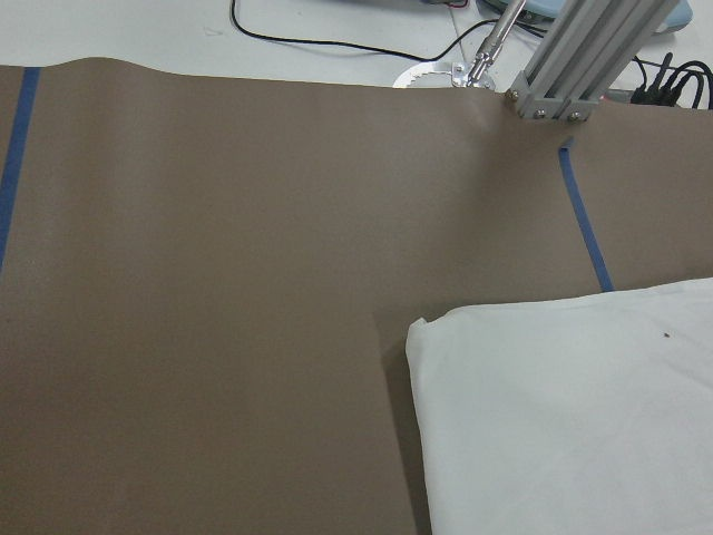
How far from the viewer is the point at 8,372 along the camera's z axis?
0.271 metres

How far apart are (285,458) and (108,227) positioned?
176 millimetres

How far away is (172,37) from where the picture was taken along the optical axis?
54.1cm

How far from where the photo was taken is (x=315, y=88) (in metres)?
0.404

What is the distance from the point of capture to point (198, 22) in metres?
0.559

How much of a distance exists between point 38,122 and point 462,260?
0.299 m

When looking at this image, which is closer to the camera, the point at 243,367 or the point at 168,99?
the point at 243,367

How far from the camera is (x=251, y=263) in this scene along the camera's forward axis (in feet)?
1.074

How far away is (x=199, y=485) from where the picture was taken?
0.266 meters

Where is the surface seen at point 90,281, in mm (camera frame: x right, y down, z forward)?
(-155, 6, 302)

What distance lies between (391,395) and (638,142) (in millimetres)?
324

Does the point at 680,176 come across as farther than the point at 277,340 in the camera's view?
Yes

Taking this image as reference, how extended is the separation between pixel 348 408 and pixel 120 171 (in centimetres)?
21.1

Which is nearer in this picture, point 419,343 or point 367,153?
point 419,343

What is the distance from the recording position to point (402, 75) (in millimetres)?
579

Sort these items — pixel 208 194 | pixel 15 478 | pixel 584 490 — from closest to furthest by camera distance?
pixel 15 478 → pixel 584 490 → pixel 208 194

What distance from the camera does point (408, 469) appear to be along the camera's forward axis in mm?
291

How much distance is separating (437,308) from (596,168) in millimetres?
199

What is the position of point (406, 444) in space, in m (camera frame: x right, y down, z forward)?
(0.028, 0.099, 0.297)

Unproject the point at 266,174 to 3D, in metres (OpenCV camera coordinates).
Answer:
(-0.063, -0.067, 0.360)

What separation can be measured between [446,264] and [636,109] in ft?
0.869

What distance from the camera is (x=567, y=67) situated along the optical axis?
38.8 cm

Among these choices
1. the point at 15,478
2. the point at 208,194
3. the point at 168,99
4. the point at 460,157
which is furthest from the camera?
the point at 460,157
